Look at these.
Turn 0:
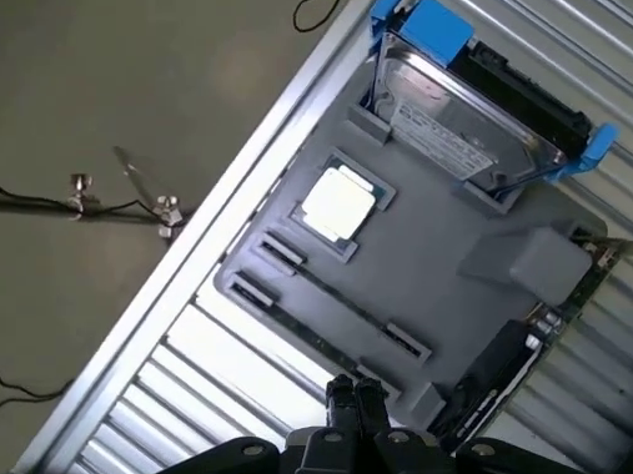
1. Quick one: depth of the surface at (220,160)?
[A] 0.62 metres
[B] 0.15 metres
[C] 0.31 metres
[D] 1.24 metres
D
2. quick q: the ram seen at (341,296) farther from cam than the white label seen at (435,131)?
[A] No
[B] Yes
B
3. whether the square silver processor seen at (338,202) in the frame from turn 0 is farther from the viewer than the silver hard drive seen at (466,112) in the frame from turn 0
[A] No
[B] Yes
B
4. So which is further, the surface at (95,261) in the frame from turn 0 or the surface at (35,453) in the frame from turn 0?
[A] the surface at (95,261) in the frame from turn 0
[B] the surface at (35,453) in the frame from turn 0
A
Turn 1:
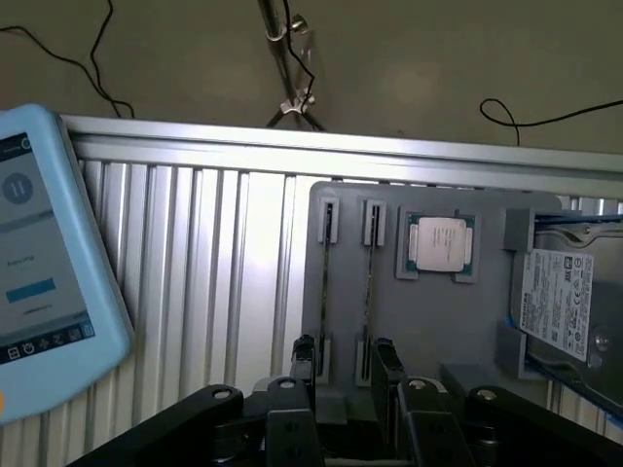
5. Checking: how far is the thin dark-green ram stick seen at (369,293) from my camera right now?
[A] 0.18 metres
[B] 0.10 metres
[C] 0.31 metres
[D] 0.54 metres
C
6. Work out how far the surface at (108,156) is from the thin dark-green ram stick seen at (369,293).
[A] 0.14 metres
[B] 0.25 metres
B
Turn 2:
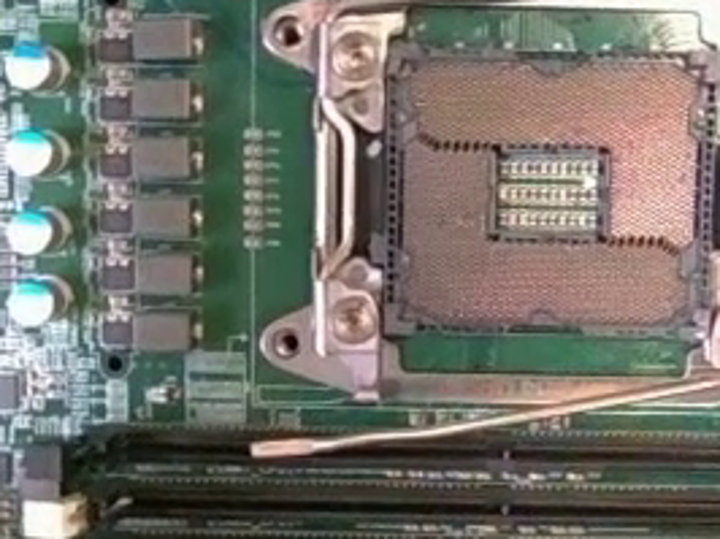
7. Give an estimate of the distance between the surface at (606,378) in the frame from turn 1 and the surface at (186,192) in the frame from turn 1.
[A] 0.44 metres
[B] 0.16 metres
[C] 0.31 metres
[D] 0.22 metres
C
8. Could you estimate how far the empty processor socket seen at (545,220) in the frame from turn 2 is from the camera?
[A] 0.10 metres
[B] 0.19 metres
B
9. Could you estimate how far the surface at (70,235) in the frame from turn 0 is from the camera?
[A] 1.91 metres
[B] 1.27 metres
B
